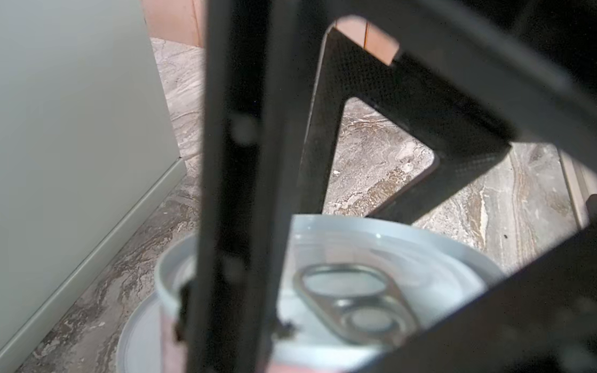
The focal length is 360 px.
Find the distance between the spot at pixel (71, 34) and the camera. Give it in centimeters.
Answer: about 23.2 centimeters
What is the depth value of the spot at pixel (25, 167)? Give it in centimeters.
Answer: about 22.7 centimeters
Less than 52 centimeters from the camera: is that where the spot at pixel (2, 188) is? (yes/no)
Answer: yes
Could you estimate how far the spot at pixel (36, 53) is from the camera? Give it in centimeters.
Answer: about 21.6 centimeters
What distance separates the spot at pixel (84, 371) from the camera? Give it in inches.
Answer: about 10.1 inches
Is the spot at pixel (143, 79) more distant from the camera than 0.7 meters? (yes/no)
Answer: no
